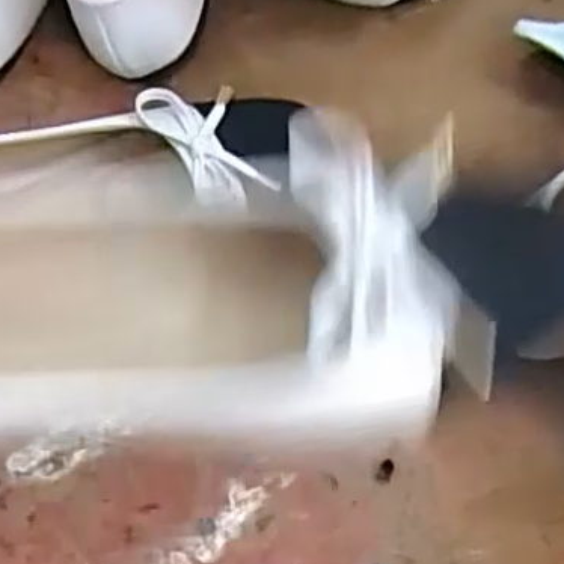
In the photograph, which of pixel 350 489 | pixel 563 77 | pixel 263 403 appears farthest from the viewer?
pixel 563 77

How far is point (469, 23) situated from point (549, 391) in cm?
22.2

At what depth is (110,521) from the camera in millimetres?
375

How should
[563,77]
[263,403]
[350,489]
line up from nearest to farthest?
[263,403], [350,489], [563,77]

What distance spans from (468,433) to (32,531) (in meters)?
0.186

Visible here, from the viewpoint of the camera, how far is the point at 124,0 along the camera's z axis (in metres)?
0.444

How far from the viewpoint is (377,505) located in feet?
1.257

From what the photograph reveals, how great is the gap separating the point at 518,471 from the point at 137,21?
268 mm

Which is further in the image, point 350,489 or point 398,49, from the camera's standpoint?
point 398,49

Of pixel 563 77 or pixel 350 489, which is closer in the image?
pixel 350 489

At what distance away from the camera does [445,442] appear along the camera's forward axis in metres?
0.403

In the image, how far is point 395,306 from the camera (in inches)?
9.06

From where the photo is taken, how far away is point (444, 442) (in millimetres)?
403

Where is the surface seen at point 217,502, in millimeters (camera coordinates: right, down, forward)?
(-26, 90, 380)

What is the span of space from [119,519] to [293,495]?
0.233 feet

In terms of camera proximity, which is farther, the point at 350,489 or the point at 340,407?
the point at 350,489

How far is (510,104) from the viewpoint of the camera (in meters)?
0.522

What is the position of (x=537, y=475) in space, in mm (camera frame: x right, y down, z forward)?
(105, 81, 399)

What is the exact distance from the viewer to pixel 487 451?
1.325 feet

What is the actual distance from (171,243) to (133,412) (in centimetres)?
6.0

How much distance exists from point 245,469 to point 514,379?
0.416 feet

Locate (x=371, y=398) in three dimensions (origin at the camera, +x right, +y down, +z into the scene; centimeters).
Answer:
(2.2, 2.9, 23.2)

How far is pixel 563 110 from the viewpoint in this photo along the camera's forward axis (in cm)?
51.1
